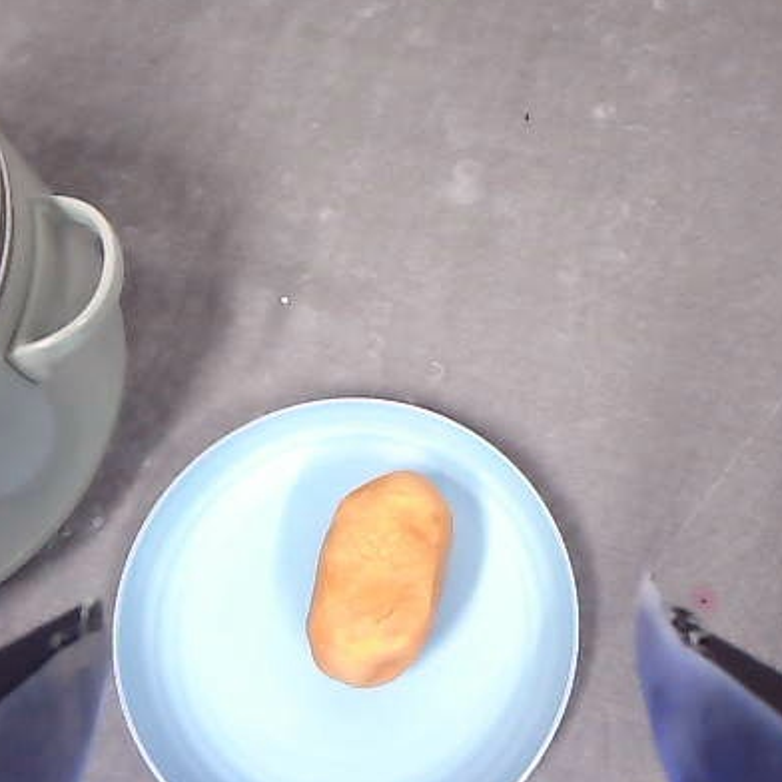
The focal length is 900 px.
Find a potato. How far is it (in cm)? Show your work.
Position in the image: (386, 551)
Edge pixels: (357, 686), (400, 470)
Span in pixels = sqrt((400 - 357)**2 + (686 - 470)**2) = 220 px
True span ~ 9.0 cm
Distance from the camera = focal length * true span / span in pixels = 900 * 9.0 / 220 = 36.8 cm
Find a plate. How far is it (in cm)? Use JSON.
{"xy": [318, 773], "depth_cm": 38.3}
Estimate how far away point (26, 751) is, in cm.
9.3
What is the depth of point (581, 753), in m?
0.379
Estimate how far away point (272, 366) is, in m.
0.460
